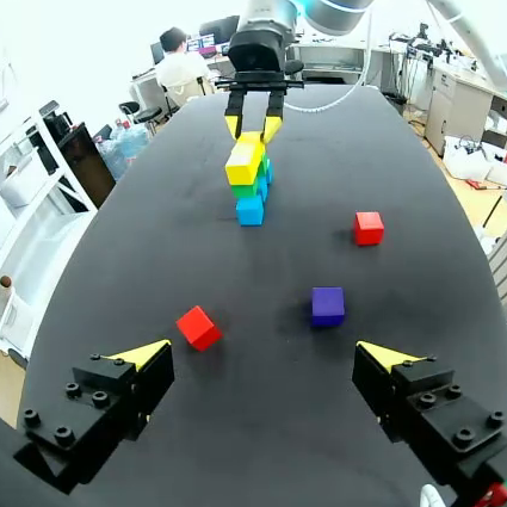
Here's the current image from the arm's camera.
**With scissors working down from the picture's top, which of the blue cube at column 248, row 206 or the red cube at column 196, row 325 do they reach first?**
The blue cube

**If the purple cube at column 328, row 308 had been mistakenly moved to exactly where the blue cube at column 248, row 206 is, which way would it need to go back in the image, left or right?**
Right

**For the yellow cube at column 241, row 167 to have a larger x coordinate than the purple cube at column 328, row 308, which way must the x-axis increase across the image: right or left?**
Left

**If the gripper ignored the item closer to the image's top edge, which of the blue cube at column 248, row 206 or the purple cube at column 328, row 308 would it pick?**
The purple cube

